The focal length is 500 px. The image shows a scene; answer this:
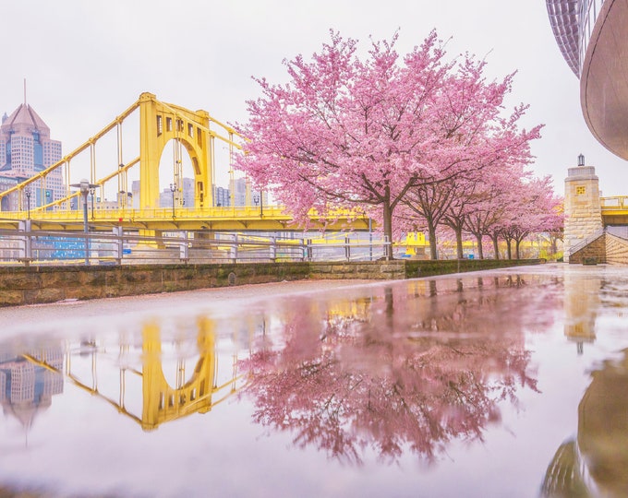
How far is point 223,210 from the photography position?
44.2 metres

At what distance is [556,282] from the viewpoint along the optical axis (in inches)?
476

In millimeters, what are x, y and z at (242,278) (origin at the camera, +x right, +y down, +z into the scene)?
(-1943, 815, 13609)

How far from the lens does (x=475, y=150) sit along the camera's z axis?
16969 millimetres

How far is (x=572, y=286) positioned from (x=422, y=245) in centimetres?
3998

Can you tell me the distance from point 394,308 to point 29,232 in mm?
6583

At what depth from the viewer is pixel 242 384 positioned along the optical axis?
3.01 meters

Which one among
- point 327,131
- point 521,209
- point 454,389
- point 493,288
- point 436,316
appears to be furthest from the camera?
point 521,209

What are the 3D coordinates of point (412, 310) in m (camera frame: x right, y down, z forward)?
(1.28, 0.80, 6.55)

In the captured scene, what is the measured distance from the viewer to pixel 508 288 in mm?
10359

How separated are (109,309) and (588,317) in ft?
21.2

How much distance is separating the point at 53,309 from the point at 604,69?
19.3 m

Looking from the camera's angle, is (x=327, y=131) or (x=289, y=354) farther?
(x=327, y=131)

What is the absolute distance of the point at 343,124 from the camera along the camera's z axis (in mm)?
16375

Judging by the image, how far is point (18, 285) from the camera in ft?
28.0

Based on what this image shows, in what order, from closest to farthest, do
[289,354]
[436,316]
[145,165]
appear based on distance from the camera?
[289,354], [436,316], [145,165]

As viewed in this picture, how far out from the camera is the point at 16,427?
90.7 inches

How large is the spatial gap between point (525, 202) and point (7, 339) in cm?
3499

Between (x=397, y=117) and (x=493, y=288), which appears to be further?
(x=397, y=117)

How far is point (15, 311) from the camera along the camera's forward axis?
7.59 metres

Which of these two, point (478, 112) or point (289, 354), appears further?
point (478, 112)

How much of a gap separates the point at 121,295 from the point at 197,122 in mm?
50131

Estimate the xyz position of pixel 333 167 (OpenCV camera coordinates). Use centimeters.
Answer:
(64, -265, 1623)
